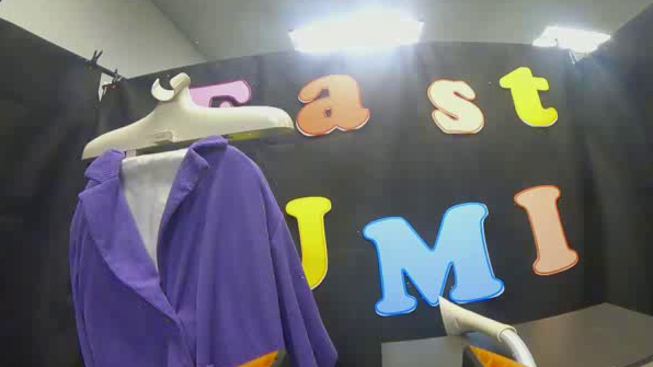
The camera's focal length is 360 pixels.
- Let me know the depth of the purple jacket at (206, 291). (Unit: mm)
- It's about 402 mm away.
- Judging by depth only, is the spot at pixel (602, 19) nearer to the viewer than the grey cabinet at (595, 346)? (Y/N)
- N.
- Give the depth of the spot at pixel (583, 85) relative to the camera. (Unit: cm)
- 100 cm from the camera.
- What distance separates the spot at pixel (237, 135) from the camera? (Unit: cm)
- 49 cm, roughly.
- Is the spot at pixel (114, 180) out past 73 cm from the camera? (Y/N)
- N.
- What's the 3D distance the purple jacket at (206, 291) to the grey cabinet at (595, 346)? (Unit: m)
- They're about 0.60 m apart.
